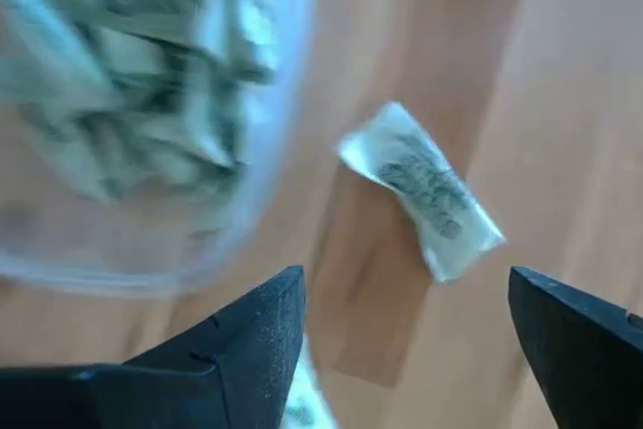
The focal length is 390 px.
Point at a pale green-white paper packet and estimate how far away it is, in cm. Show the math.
Location: (389, 151)
Opposite edges: (367, 124), (475, 262)
Size in the image = √((475 - 367)² + (262 - 124)²) = 175 px
True size ≈ 6.3 cm
Distance from the camera = focal length × true size / size in the image = 390 × 6.3 / 175 = 14.0 cm
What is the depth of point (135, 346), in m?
0.143
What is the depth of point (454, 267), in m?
0.139
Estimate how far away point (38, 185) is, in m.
0.141
